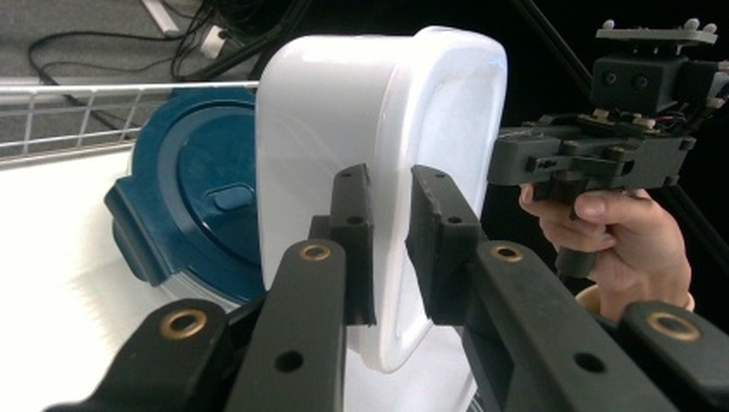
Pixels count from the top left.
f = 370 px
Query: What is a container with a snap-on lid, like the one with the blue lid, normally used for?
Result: Storing food
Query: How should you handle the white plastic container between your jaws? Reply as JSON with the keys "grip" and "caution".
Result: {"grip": "gentle but firm", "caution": "avoid squeezing hard enough to bend the plastic or pop the lid off"}
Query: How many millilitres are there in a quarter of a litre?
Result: There are 250 millilitres in a quarter of a litre.
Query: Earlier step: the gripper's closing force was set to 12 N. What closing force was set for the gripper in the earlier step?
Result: 12 N
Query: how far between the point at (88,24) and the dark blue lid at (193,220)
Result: From the point at (88,24) to the dark blue lid at (193,220) it is 149.1 centimetres.
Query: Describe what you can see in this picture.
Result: A white plastic container is between two dark gripper jaws, with a round dark blue lid beside it, a white wire rack edge and cables on the left, and a hand holding a black device on the right.
